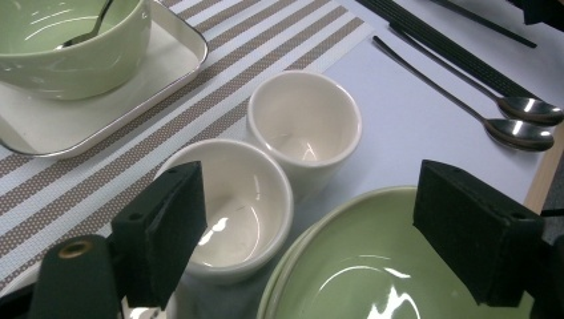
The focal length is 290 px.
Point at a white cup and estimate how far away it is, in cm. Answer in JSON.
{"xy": [303, 122], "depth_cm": 20.3}
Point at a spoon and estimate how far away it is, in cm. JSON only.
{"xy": [518, 134], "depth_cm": 25.3}
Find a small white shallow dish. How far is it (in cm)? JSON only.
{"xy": [52, 129], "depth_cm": 19.4}
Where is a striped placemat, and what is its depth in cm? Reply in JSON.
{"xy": [269, 36], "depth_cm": 27.5}
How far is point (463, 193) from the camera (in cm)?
7.4
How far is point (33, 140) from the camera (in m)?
0.189
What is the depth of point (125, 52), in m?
0.177
